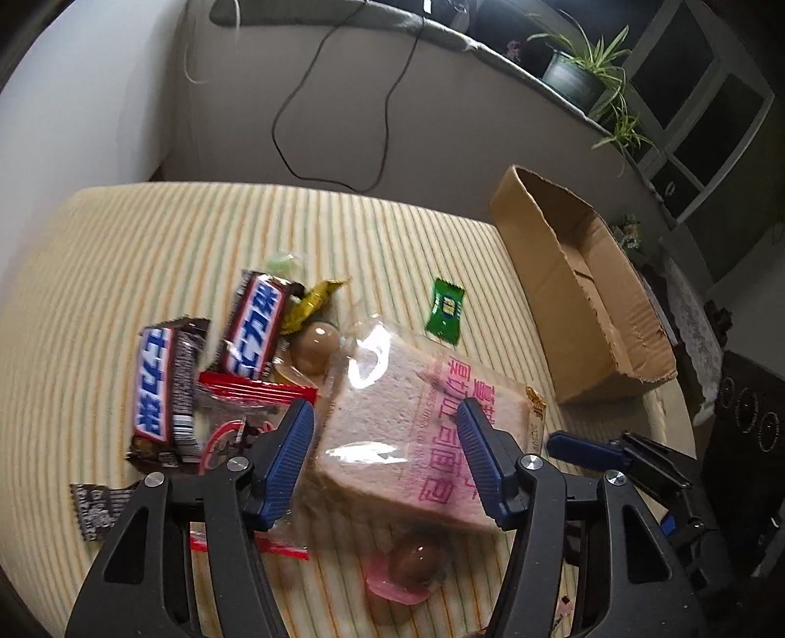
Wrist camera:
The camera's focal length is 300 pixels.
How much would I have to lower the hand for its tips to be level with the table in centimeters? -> 2.5 centimetres
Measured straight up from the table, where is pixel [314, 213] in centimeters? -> 0.0 centimetres
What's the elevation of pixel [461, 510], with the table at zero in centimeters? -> 3.4 centimetres
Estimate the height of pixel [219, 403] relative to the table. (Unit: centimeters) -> 2.3 centimetres
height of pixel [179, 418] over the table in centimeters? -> 1.6 centimetres
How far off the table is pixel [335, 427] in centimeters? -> 3.5 centimetres
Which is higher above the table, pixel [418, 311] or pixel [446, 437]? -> Pixel [446, 437]
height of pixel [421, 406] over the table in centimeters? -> 3.8 centimetres
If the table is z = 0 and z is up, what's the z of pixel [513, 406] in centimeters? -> 3.8 centimetres
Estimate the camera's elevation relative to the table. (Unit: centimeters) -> 14.6 centimetres
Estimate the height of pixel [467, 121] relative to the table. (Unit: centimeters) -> 3.3 centimetres
